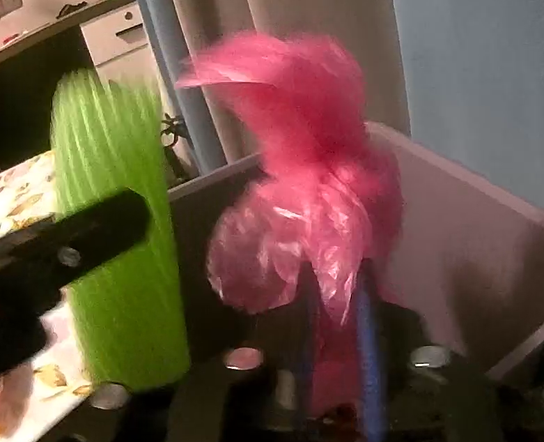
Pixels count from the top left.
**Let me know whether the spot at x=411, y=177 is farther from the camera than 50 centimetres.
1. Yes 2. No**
2. No

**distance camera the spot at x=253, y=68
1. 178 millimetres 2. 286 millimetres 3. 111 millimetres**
3. 111 millimetres

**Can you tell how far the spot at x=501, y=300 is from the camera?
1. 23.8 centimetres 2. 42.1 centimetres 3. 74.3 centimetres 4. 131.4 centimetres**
1. 23.8 centimetres

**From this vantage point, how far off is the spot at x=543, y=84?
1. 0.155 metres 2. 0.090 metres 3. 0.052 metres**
1. 0.155 metres

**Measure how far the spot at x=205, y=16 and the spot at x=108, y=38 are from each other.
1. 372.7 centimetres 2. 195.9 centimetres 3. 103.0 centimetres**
3. 103.0 centimetres

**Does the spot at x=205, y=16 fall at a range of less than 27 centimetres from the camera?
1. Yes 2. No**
2. No

